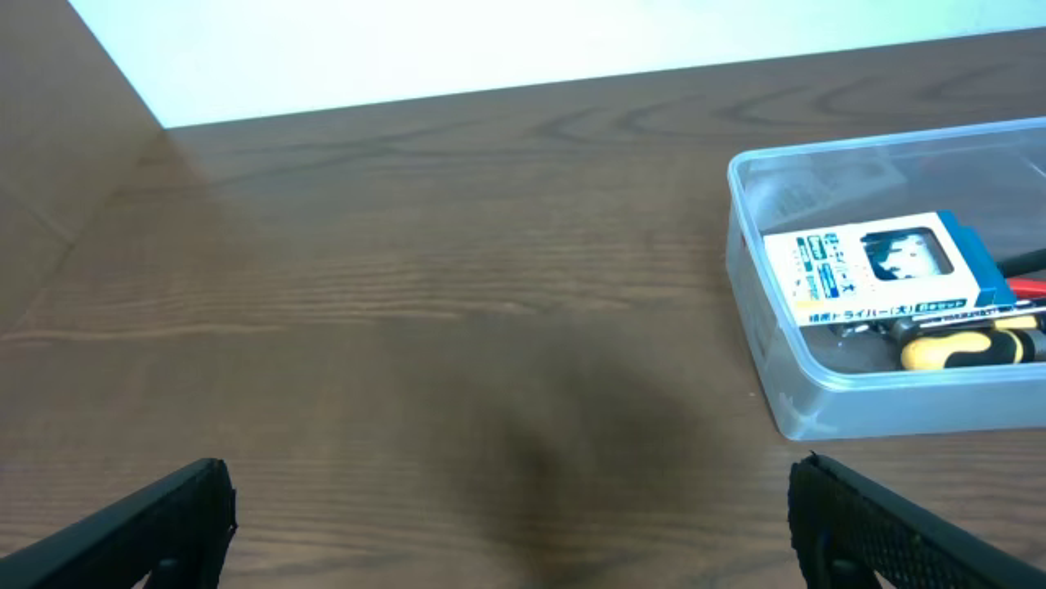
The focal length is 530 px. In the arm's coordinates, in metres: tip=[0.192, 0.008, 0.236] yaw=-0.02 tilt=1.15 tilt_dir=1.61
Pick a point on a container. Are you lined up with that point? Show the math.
Container: pixel (968, 170)
Spot straight below the gripper: below the image
Offset right in the image ≈ 0.297 m
Offset up in the image ≈ 0.279 m
Image right, in the arm's axes = (cos(yaw), sin(yaw)) = (cos(-0.02), sin(-0.02)) = (1.000, -0.020)
Image up, in the arm's axes = (-sin(yaw), cos(yaw)) = (0.020, 1.000)
Move = offset right × image right + offset up × image up = 0.297 × (1.000, -0.020) + 0.279 × (0.020, 1.000) = (0.303, 0.273) m
New position = tip + move = (0.192, 0.008) + (0.303, 0.273) = (0.495, 0.281) m
Distance to move = √(0.303² + 0.273²) = 0.408 m
Lined up (within 0.02 m)? 0.408 ≥ 0.02, so no
